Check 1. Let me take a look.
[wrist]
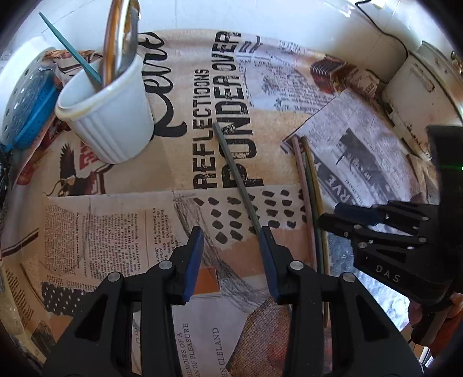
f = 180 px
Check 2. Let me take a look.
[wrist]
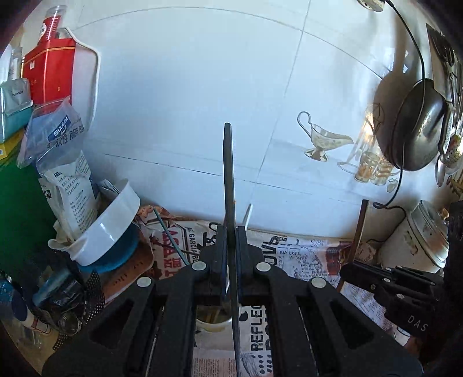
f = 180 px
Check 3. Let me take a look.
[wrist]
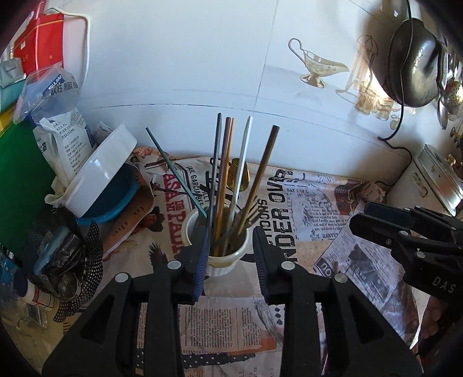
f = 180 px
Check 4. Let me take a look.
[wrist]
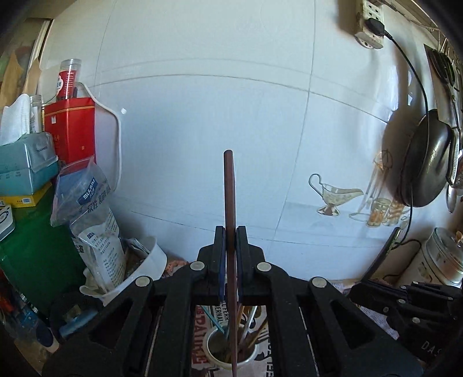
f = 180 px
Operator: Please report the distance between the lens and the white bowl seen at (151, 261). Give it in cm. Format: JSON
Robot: {"answer_cm": 26.4}
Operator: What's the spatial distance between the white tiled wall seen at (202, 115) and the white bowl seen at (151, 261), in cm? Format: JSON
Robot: {"answer_cm": 26.1}
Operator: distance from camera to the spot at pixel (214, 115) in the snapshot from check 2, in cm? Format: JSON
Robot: {"answer_cm": 27.3}
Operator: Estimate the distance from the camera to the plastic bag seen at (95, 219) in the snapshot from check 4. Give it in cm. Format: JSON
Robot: {"answer_cm": 23.2}
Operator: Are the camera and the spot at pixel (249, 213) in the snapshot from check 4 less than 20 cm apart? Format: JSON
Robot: {"answer": false}
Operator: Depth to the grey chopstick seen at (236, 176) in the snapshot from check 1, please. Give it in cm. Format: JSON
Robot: {"answer_cm": 17.7}
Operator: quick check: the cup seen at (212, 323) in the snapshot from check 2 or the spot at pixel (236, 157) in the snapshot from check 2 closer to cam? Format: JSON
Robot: {"answer": "cup seen at (212, 323) in the snapshot from check 2"}
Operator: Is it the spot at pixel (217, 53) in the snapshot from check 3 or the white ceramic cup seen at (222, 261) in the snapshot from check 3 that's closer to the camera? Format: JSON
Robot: {"answer": "white ceramic cup seen at (222, 261) in the snapshot from check 3"}
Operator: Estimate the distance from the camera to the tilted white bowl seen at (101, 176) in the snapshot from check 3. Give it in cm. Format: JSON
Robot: {"answer_cm": 19.7}
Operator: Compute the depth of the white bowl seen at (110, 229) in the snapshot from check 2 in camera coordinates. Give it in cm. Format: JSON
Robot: {"answer_cm": 20.7}
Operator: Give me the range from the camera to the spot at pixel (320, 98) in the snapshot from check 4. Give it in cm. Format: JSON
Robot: {"answer_cm": 23.9}
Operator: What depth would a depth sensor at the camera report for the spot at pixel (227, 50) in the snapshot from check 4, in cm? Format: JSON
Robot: {"answer_cm": 22.5}
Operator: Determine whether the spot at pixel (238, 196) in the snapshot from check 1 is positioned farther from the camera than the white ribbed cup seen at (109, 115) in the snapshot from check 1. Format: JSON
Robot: {"answer": true}
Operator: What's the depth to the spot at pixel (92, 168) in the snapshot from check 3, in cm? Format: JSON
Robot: {"answer_cm": 18.3}
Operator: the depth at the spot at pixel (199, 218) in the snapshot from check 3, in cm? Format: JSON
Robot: {"answer_cm": 24.5}
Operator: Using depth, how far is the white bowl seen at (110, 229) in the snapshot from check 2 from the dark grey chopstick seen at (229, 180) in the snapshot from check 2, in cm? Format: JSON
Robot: {"answer_cm": 19.6}
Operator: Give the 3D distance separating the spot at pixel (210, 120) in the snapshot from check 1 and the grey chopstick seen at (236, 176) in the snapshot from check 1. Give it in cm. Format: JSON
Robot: {"answer_cm": 8.0}
